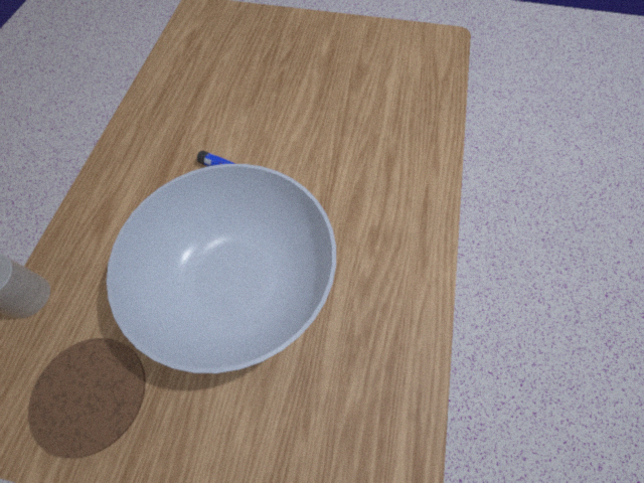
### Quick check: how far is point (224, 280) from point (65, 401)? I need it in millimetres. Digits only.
147

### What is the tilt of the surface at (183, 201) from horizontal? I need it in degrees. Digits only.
61

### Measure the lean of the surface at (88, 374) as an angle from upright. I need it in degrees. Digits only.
90

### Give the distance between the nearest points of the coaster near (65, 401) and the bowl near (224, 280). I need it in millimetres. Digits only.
34

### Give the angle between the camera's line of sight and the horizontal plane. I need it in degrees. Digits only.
63

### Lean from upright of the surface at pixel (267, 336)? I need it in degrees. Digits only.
44

